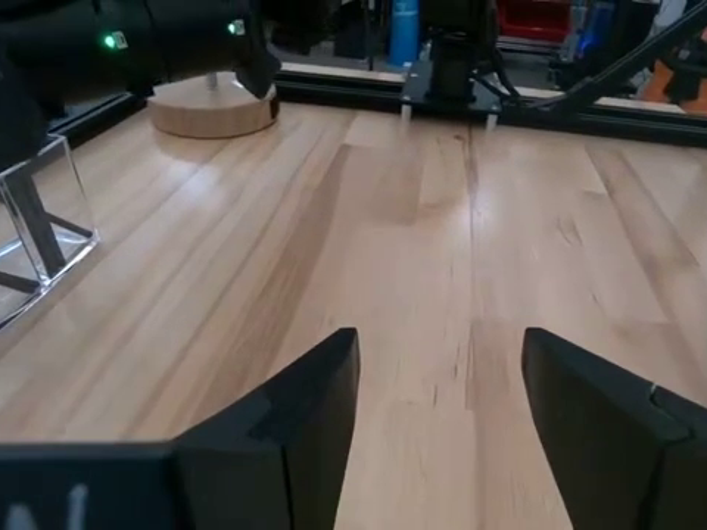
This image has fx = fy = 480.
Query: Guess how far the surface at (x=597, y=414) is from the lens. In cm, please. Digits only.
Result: 7.0
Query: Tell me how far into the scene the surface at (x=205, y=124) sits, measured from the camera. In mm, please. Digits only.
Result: 509
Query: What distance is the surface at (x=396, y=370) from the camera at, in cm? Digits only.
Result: 26.6
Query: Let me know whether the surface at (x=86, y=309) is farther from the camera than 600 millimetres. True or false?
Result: false
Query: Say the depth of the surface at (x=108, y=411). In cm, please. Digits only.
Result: 24.4
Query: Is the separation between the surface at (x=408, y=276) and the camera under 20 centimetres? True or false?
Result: false
